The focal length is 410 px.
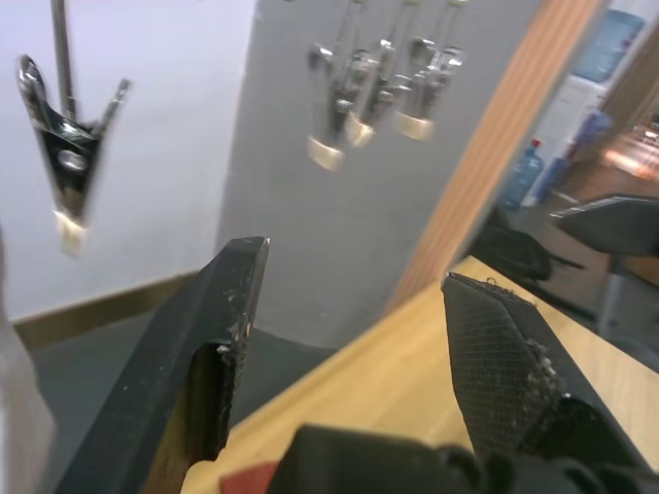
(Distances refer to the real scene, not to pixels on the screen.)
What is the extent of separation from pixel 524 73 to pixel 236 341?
41.6 cm

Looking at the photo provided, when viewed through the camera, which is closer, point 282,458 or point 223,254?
point 282,458

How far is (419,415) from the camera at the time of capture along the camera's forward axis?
12.61 inches

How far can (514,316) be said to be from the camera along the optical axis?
0.243 feet

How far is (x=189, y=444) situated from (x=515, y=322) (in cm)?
5.9

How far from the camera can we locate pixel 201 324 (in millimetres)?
64

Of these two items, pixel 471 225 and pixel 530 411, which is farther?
pixel 471 225

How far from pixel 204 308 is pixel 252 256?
0.017 m

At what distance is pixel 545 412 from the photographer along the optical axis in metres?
0.061

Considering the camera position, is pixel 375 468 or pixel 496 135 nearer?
pixel 375 468

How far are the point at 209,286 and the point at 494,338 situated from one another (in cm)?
5.3

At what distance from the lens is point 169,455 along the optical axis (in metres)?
0.056

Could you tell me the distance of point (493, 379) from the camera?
0.240 feet

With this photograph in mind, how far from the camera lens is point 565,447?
2.36 inches

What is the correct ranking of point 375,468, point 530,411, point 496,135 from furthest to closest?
1. point 496,135
2. point 530,411
3. point 375,468

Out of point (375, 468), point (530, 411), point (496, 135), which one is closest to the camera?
point (375, 468)

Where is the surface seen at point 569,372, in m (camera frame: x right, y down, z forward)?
(0.038, 0.021, 0.064)

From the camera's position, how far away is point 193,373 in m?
0.060

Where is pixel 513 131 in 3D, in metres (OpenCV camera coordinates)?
(0.189, -0.115, 0.415)

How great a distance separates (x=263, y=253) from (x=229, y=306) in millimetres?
22

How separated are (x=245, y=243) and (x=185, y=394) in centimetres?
3.6

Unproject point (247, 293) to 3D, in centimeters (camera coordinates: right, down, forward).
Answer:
(-1.4, 0.9, 7.1)

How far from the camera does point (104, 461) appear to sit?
0.051 meters
